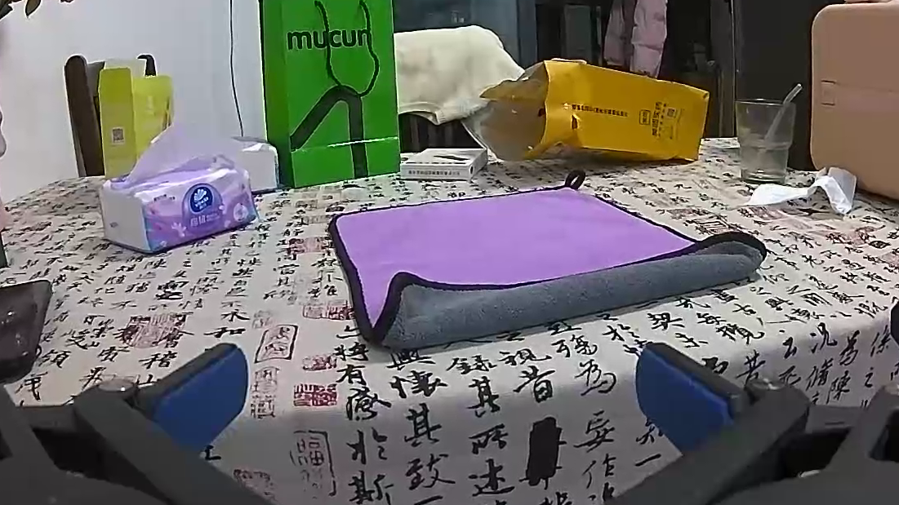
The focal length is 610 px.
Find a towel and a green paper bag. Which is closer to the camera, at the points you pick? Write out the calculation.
Towel: at (444, 68), depth ≈ 174.3 cm
Green paper bag: at (326, 43), depth ≈ 80.1 cm
Comparison: 80.1 < 174.3
Closer to the camera: green paper bag
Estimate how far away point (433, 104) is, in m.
1.755
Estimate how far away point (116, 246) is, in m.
0.557
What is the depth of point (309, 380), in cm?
30.7
